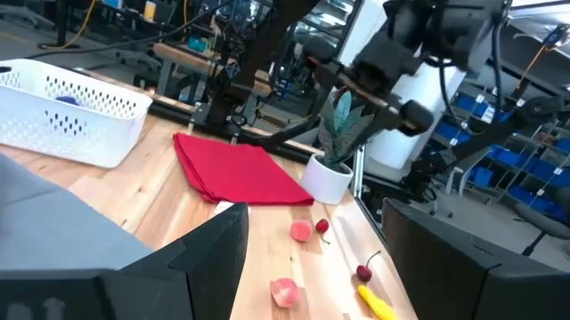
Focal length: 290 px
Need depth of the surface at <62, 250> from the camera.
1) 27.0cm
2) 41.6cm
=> 1
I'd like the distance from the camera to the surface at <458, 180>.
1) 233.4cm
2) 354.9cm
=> 2
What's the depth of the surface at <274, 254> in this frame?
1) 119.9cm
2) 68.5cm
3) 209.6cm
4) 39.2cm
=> 4
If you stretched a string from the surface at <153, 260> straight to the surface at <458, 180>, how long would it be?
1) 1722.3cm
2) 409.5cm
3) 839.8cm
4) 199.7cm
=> 2
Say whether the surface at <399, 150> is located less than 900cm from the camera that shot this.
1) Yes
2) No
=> 1
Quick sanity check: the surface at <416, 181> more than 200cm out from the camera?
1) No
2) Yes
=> 1
